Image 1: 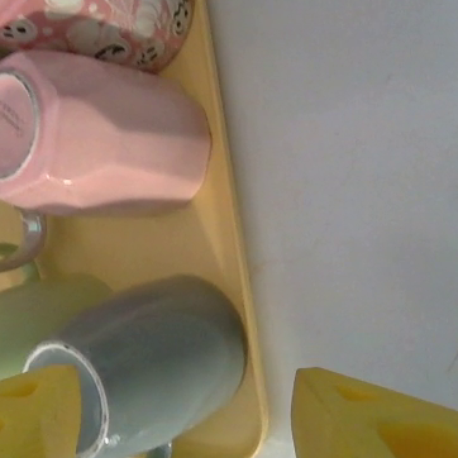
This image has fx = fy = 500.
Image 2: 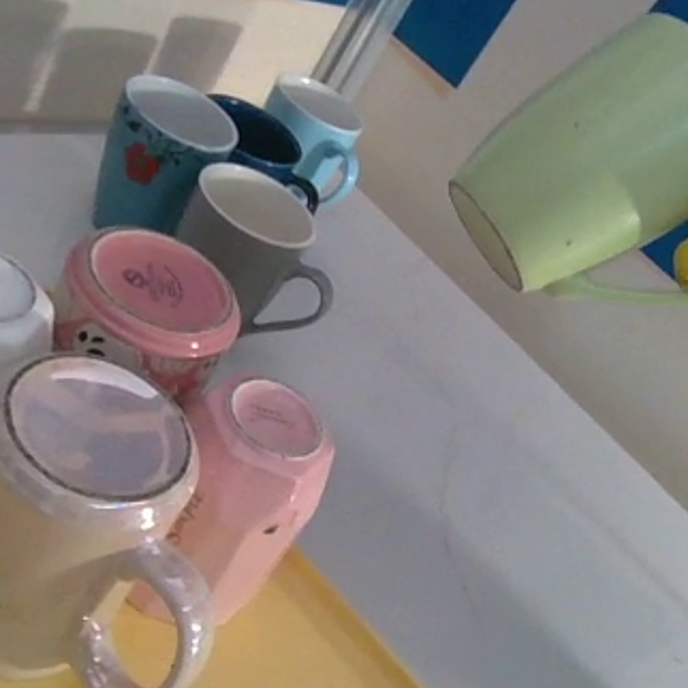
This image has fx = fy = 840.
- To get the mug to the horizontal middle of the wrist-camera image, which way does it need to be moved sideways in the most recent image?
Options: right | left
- left
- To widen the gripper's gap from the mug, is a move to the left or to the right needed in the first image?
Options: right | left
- right
